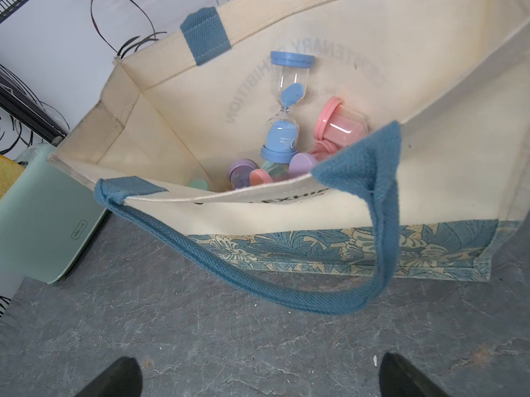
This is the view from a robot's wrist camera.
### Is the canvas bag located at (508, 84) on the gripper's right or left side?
To line up with the canvas bag, the gripper must shift right.

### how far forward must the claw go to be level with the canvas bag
The canvas bag lies ahead of the gripper tips, along the gripper axis, by 6.4 cm.

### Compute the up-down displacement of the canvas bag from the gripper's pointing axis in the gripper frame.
In the end effector frame, the vertical misalignment between the approach axis and the canvas bag is 8.8 cm up.

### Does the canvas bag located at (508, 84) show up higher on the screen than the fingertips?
Yes.

